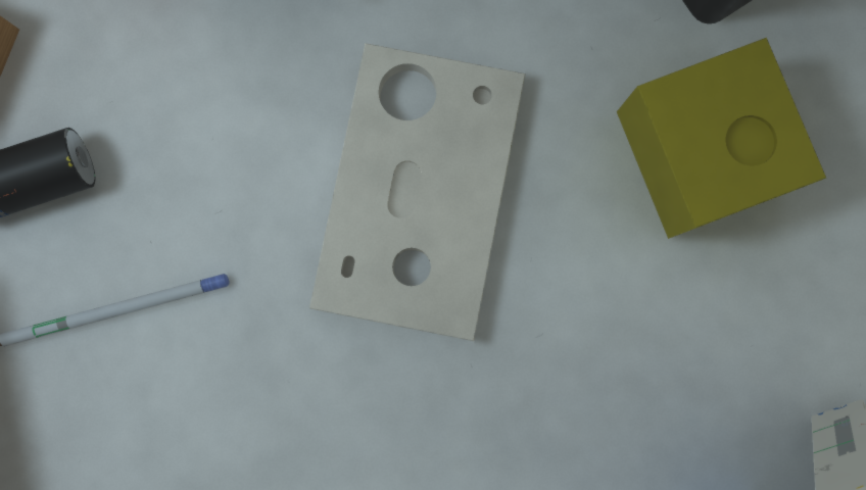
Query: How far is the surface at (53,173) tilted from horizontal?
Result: 29°
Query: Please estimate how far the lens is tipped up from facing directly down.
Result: 5°
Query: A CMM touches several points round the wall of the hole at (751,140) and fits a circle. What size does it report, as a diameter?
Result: 0.024 m
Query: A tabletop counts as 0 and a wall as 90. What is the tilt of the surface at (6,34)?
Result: 90°
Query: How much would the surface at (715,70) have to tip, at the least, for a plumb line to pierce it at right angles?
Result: 0°
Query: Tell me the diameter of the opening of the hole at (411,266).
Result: 0.020 m
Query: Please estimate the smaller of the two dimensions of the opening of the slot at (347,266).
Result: 0.006 m
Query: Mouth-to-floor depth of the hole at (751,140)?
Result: 0.004 m
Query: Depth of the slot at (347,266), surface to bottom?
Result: 0.008 m
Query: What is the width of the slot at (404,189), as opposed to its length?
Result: 0.014 m
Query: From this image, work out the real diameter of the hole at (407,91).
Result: 0.031 m
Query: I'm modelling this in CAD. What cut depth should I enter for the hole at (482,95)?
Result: 0.006 m
